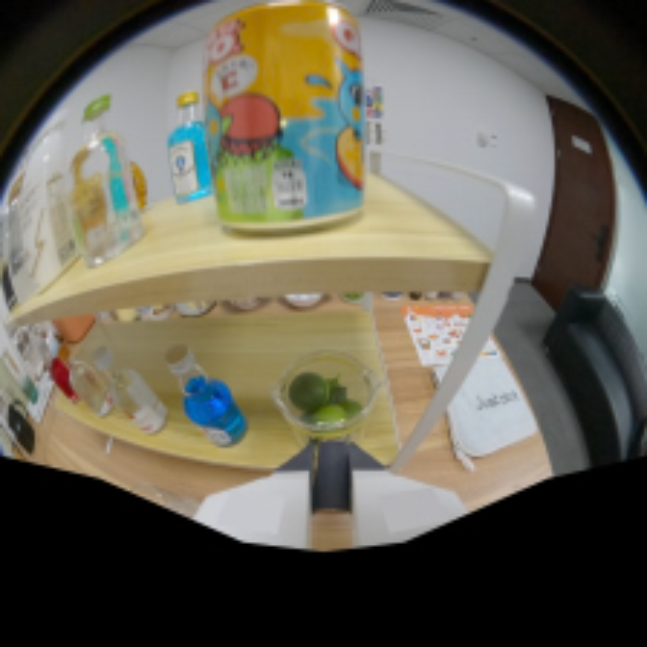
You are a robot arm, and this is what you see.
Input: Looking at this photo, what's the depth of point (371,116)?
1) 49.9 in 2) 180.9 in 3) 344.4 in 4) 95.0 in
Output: 1)
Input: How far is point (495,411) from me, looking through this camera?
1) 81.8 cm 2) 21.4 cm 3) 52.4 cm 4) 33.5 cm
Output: 4)
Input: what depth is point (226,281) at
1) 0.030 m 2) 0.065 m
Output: 2)
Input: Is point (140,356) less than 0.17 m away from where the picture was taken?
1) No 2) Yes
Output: 1)
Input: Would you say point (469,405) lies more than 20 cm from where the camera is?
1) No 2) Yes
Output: 2)
